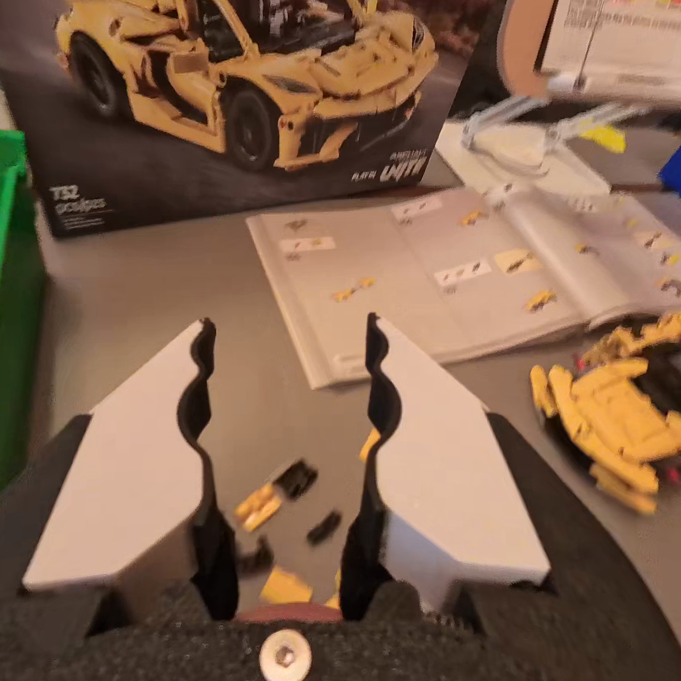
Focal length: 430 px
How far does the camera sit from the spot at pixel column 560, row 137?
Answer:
About 62.8 cm from the camera.
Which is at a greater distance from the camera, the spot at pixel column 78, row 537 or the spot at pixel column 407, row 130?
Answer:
The spot at pixel column 407, row 130.
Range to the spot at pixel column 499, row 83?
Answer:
Its depth is about 274.6 cm.
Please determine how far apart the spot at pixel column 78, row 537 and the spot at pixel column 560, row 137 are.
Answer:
Approximately 72.2 cm.
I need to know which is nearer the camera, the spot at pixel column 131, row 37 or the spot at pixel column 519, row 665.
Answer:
I'd say the spot at pixel column 519, row 665.
